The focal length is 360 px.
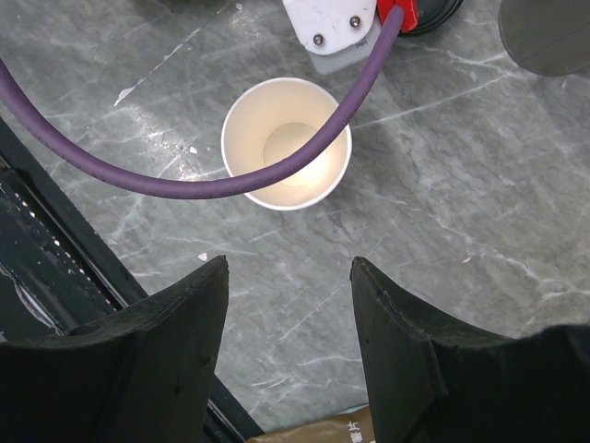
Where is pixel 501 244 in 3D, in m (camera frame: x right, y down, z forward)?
(0.196, 0.024, 0.354)

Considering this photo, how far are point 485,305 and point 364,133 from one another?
0.209m

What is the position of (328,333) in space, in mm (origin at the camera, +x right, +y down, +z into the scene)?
(28, 117, 372)

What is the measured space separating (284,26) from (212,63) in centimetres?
7.7

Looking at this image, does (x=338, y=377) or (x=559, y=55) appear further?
(x=338, y=377)

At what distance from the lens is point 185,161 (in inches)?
14.18

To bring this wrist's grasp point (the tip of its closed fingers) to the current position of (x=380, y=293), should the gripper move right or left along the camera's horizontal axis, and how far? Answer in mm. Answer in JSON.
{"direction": "right", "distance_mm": 27}

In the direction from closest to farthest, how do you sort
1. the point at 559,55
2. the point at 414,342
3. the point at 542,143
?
1. the point at 414,342
2. the point at 559,55
3. the point at 542,143

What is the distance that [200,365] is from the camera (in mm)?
108

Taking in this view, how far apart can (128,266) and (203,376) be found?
0.988ft

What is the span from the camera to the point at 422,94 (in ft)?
1.124

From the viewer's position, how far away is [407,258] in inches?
14.18

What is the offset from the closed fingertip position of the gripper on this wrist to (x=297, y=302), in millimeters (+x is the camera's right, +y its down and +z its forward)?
(1, 66, 221)

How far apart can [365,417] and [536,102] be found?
34.6 centimetres

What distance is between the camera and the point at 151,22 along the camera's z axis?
0.347m

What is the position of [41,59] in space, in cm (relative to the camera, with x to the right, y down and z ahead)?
(-25.9, -15.8, 35.6)

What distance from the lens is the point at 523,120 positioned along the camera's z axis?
0.341m

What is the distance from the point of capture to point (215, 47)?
0.347 m

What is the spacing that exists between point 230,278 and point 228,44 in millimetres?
229

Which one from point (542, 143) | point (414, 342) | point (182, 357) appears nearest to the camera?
point (414, 342)

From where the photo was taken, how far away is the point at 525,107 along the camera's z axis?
1.114 feet

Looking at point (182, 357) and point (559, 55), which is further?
point (559, 55)

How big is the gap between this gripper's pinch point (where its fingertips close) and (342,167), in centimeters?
11.2

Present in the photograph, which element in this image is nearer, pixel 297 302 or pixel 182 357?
pixel 182 357

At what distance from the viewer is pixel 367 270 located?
0.406ft

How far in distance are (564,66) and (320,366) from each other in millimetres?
362

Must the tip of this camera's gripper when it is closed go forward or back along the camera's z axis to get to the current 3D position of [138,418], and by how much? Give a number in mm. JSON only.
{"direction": "back", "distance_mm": 78}
